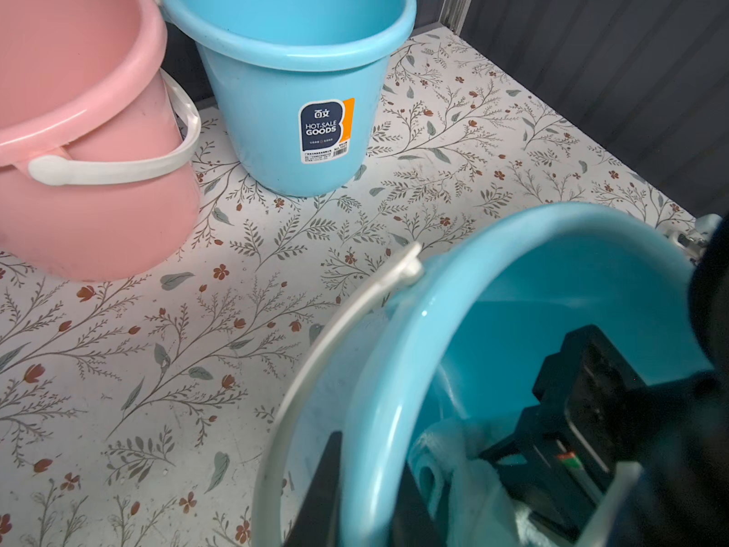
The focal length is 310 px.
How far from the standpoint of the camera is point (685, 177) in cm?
49.9

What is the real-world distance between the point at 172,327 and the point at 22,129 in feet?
0.609

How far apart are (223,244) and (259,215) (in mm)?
54

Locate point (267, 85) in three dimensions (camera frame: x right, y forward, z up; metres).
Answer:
(-0.077, 0.243, 0.141)

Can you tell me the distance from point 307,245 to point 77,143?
21.3 centimetres

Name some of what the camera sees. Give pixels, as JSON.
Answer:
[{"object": "white handle", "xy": [350, 322]}]

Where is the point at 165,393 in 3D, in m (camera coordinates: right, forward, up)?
(-0.178, 0.271, -0.100)

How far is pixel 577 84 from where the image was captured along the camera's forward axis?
0.555 meters

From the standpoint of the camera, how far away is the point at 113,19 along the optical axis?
9.36 inches

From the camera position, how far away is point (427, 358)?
0.223 feet

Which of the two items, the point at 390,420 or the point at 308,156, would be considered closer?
the point at 390,420

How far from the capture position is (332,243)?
0.364m

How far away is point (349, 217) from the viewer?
384 millimetres

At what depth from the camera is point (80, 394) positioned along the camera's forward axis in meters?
0.263

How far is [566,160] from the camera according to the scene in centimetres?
48.9

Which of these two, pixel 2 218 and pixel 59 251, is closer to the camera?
pixel 2 218

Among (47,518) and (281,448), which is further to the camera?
(47,518)

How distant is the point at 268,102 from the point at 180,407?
0.850ft
